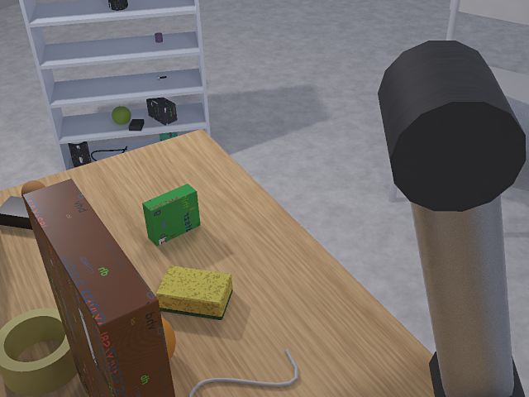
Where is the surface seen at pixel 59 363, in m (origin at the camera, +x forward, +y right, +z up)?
(0.780, -0.253, -0.203)

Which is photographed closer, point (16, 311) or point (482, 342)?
point (482, 342)

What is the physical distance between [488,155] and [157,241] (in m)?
0.675

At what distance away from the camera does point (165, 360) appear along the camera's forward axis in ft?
1.814

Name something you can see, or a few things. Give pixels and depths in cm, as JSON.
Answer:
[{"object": "sponge", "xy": [195, 292], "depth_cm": 88.2}, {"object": "box", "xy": [171, 214], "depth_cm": 100.1}]

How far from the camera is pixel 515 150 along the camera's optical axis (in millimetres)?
419

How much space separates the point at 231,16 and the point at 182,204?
335.5cm

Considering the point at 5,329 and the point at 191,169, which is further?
the point at 191,169

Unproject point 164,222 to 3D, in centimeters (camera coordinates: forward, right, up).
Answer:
(100.0, -15.9, -3.8)

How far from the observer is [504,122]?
407 mm

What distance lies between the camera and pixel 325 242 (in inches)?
91.11

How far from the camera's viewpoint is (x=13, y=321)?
0.828 metres

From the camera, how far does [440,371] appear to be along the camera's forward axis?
626mm

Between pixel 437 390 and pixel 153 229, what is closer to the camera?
pixel 437 390

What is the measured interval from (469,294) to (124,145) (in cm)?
249.5

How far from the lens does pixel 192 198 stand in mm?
1012

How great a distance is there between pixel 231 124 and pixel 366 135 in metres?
0.637

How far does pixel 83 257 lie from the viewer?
0.554 meters
